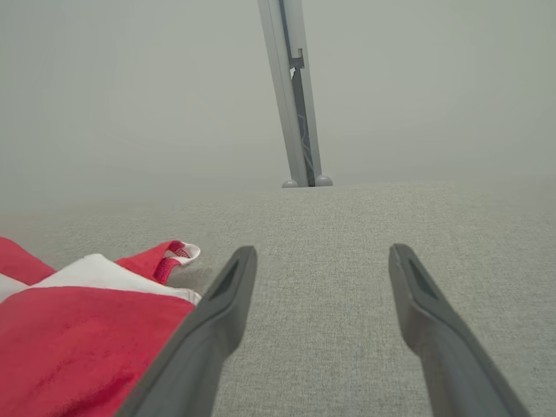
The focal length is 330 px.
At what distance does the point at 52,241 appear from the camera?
0.39 metres

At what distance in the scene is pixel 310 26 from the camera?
60.6 centimetres

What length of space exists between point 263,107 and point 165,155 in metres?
0.25

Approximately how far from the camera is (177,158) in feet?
2.53

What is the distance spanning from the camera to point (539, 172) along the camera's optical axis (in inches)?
24.49

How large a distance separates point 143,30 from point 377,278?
0.66 meters

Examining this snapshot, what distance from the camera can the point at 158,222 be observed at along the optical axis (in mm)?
384

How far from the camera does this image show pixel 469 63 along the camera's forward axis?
567 mm

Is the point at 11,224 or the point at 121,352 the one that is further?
the point at 11,224

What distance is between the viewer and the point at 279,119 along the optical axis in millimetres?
691

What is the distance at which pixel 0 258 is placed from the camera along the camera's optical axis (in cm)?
25.0

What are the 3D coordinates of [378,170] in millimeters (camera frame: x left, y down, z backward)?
(-221, -85, -703)

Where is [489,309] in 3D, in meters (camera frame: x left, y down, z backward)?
(-0.138, 0.066, -0.194)

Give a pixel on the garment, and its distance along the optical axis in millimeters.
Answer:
(26, 345), 176 millimeters

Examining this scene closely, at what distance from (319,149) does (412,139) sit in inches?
7.67

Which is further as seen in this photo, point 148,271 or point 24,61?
point 24,61

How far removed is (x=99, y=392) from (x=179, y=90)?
0.64 metres

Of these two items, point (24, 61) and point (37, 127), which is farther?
point (37, 127)
